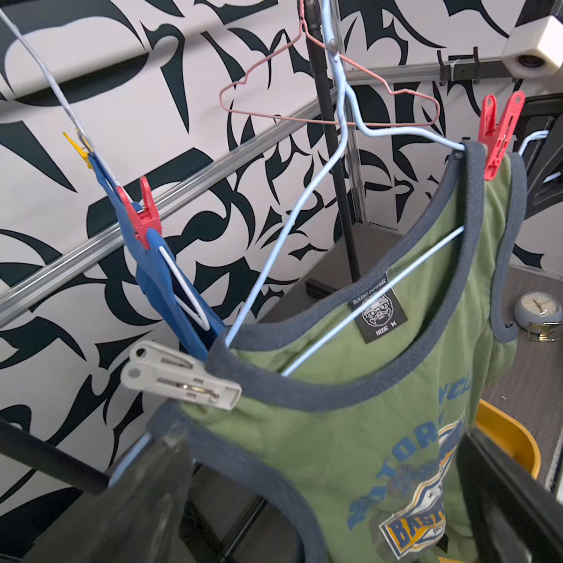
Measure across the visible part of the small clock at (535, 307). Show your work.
Real span ≈ 7.4 cm
Opposite edges: (528, 292), (544, 324)
Span in pixels = √((544 - 528)² + (324 - 292)²) = 36 px
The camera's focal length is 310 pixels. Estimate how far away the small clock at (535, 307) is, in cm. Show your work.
Depth = focal length × real span / span in pixels = 310 × 7.4 / 36 = 63.7 cm
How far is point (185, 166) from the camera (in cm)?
66.1
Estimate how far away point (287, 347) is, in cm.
19.9
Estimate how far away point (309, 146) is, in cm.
90.4
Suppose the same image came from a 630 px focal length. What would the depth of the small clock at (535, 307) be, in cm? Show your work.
Depth = focal length × real span / span in pixels = 630 × 7.4 / 36 = 129.5 cm
